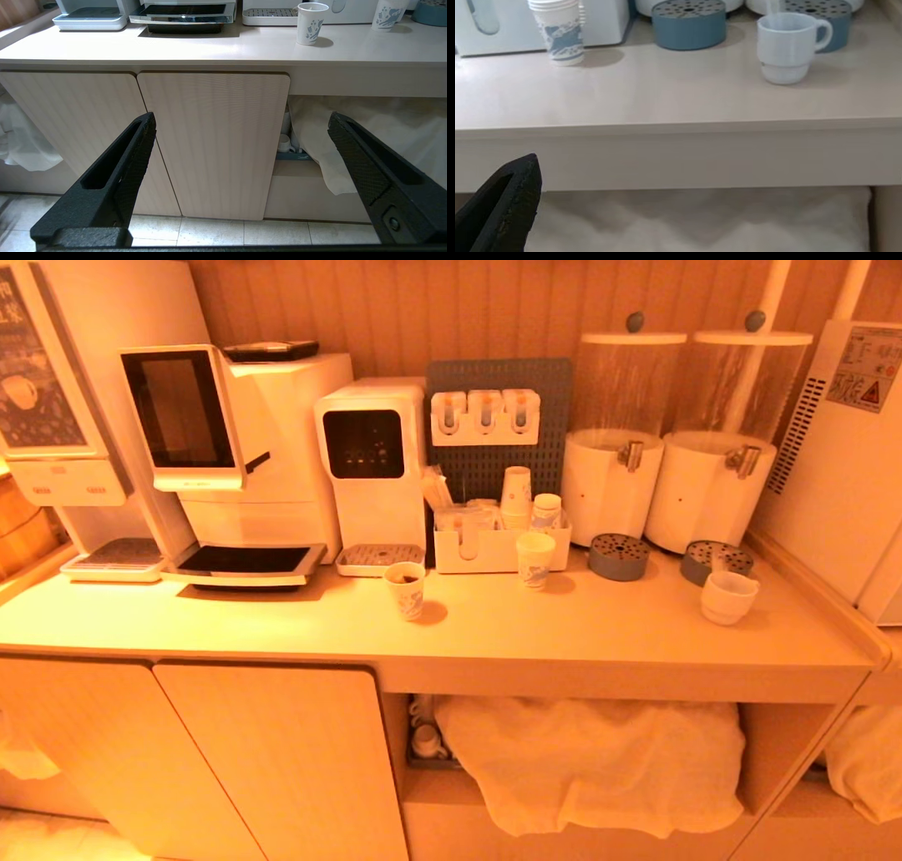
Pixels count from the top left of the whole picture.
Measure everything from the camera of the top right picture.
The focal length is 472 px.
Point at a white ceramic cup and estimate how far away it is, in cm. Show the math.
Position in the image: (789, 45)
Edge pixels: (778, 84), (798, 13)
Apparent span = √((798 - 778)² + (84 - 13)²) = 74 px
Actual span ≈ 9.6 cm
Distance = focal length · actual span / apparent span = 472 · 9.6 / 74 = 61.2 cm
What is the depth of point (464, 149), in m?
0.607
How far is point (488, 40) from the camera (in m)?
0.765
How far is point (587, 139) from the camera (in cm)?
58.5
